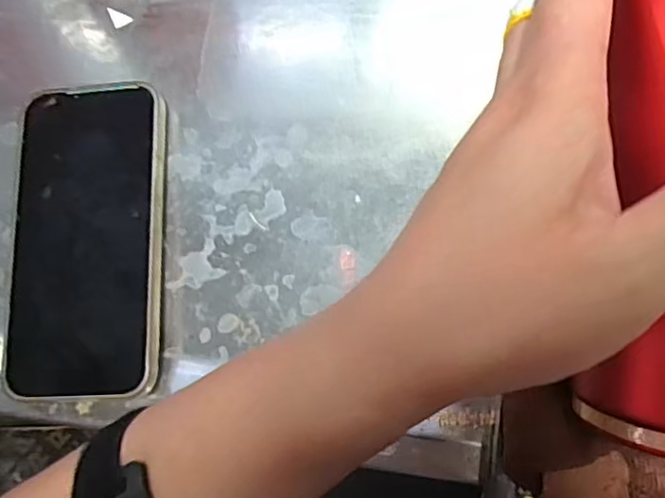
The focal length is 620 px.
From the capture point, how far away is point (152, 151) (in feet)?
1.03

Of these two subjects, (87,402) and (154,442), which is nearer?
(154,442)

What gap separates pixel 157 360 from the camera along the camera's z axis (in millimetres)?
296

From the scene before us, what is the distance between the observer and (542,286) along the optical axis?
0.14 metres

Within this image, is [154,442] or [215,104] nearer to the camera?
[154,442]

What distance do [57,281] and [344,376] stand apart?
0.652ft

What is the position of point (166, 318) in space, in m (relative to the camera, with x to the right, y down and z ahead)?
(-0.082, 0.035, 0.310)

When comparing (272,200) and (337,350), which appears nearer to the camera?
(337,350)

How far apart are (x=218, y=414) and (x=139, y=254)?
141 millimetres

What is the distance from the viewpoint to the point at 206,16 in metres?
0.34

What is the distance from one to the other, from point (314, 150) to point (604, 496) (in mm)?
201

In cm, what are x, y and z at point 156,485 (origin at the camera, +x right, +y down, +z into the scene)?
(-5.3, 7.2, 18.6)

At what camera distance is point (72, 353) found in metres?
0.29

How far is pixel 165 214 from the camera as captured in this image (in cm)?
31.8

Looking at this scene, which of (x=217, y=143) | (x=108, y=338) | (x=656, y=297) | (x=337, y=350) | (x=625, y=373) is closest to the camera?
(x=656, y=297)

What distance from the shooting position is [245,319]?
0.30 meters

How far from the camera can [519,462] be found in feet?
0.75

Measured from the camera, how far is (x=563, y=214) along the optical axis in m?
0.15

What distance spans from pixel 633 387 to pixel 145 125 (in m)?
0.25

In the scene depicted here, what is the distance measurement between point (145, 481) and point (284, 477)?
48 millimetres

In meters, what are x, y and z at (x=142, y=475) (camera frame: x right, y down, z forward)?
(-0.059, 0.070, 0.190)

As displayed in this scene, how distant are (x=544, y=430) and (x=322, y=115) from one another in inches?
7.19

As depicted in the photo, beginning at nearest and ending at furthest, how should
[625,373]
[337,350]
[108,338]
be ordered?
[337,350] < [625,373] < [108,338]
